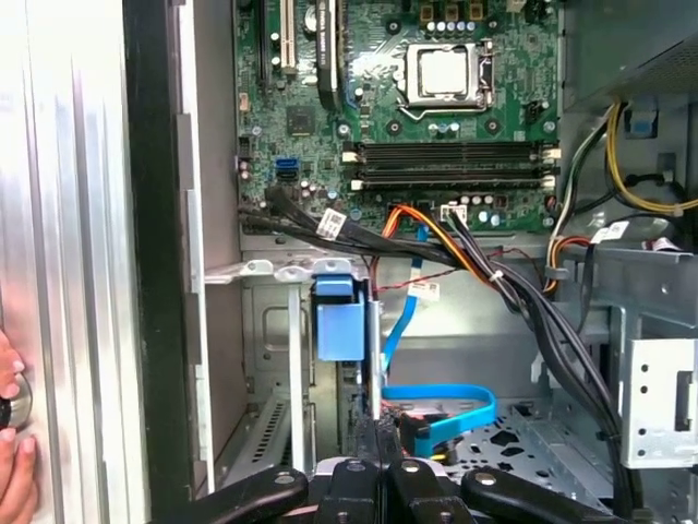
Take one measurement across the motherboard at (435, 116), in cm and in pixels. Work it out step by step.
Real size ≈ 24.3 cm
Edge pixels: (238, 116), (556, 116)
Size in the image = 556 - 238 = 318 px
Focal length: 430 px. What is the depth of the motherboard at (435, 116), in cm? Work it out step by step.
Distance = focal length * real size / size in the image = 430 * 24.3 / 318 = 32.9 cm
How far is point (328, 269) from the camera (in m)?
0.20
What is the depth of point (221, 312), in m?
0.30
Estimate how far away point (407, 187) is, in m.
0.32
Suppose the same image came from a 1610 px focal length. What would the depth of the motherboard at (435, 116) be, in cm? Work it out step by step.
Distance = focal length * real size / size in the image = 1610 * 24.3 / 318 = 123.0 cm
